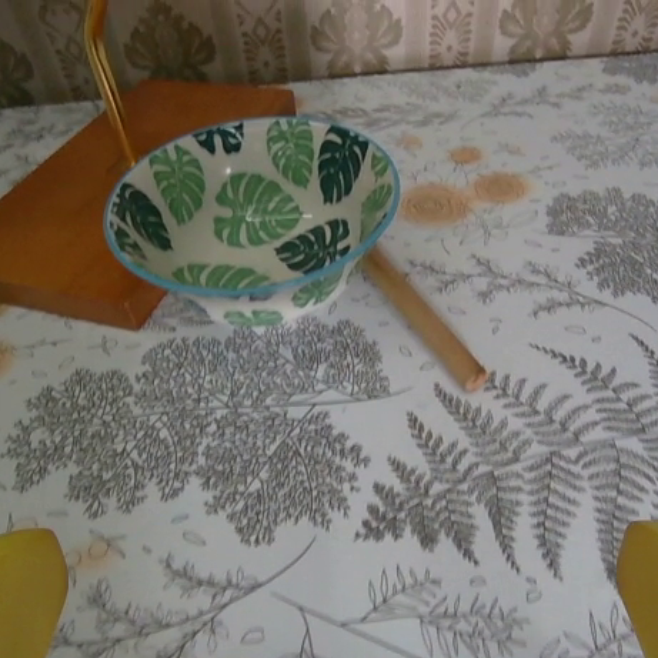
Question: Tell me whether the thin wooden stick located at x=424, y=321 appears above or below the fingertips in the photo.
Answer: Above.

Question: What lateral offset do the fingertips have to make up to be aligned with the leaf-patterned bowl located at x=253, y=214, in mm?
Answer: Left: 40 mm.

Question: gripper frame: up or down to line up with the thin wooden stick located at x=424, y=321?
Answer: Down.

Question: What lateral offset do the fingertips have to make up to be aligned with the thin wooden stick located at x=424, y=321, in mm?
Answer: Right: 38 mm.

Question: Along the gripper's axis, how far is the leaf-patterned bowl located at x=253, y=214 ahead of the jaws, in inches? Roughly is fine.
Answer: 8 in.

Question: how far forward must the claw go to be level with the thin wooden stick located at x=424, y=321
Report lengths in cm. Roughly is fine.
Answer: 15 cm.

